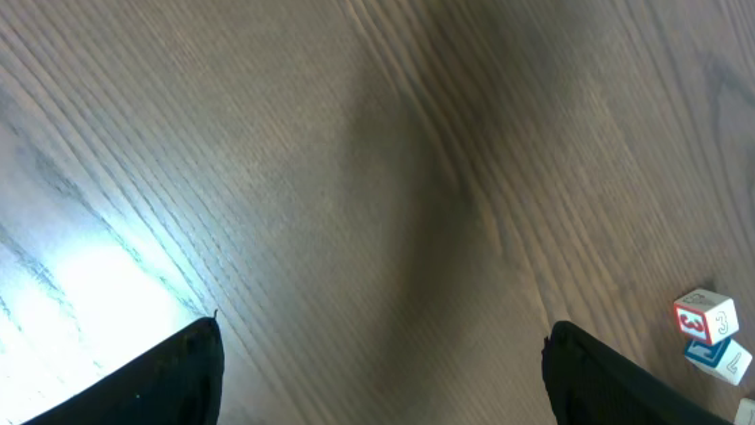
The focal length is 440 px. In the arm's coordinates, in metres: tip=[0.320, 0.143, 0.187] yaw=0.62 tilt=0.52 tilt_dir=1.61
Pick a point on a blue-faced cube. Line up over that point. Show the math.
Blue-faced cube: at (723, 360)
Going straight down, the gripper lands at: (292, 230)
Error right in the image ≈ 0.341 m
Error up in the image ≈ -0.113 m
Image right, in the arm's axes = (cos(yaw), sin(yaw)) = (cos(0.62), sin(0.62)) = (0.814, 0.581)
Image up, in the arm's axes = (-sin(yaw), cos(yaw)) = (-0.581, 0.814)
Move = error right × image right + error up × image up = 0.341 × (0.814, 0.581) + (-0.113) × (-0.581, 0.814) = (0.343, 0.106) m
Target = tip + move = (0.320, 0.143) + (0.343, 0.106) = (0.663, 0.249) m
Length of the move = √(0.343² + 0.106²) = 0.359 m
Lined up to begin with (within 0.02 m)? 0.359 ≥ 0.02, so no
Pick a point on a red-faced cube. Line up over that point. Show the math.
Red-faced cube: at (704, 309)
Going straight down, the gripper lands at: (292, 230)
Error right in the image ≈ 0.324 m
Error up in the image ≈ -0.071 m
Image right, in the arm's axes = (cos(yaw), sin(yaw)) = (cos(0.62), sin(0.62)) = (0.814, 0.581)
Image up, in the arm's axes = (-sin(yaw), cos(yaw)) = (-0.581, 0.814)
Move = error right × image right + error up × image up = 0.324 × (0.814, 0.581) + (-0.071) × (-0.581, 0.814) = (0.305, 0.130) m
Target = tip + move = (0.320, 0.143) + (0.305, 0.130) = (0.625, 0.273) m
Length of the move = √(0.305² + 0.130²) = 0.332 m
Lined up to begin with (within 0.02 m)? 0.332 ≥ 0.02, so no
